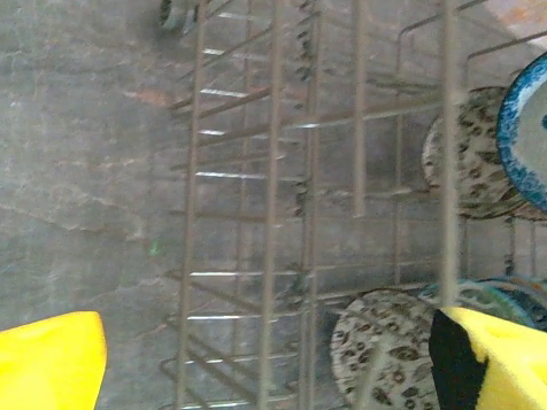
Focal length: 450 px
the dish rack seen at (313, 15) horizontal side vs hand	right
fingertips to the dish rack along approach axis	14.9 in
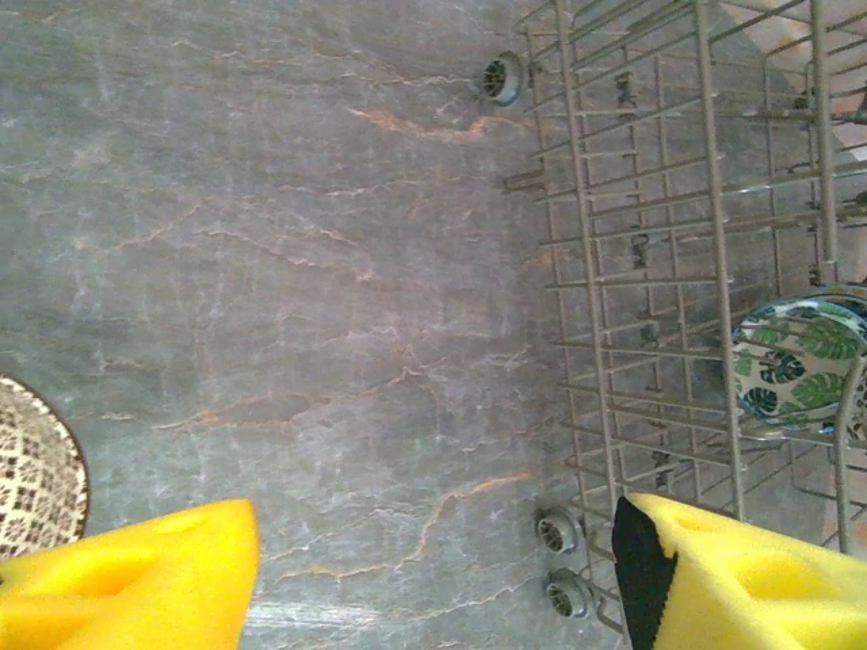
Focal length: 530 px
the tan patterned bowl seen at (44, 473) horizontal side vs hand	left
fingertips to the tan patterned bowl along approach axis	4.0 in
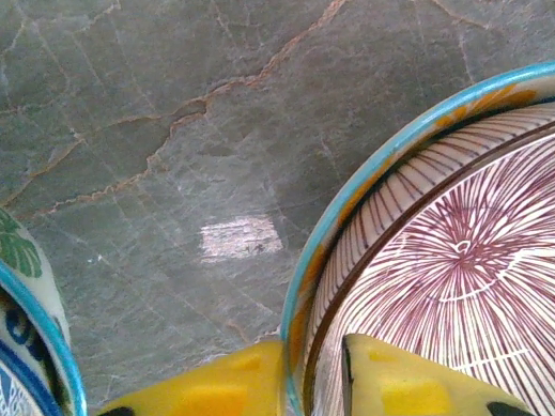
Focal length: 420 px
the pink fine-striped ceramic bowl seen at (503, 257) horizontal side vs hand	right
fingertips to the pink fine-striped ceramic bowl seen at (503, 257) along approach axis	1.3 in
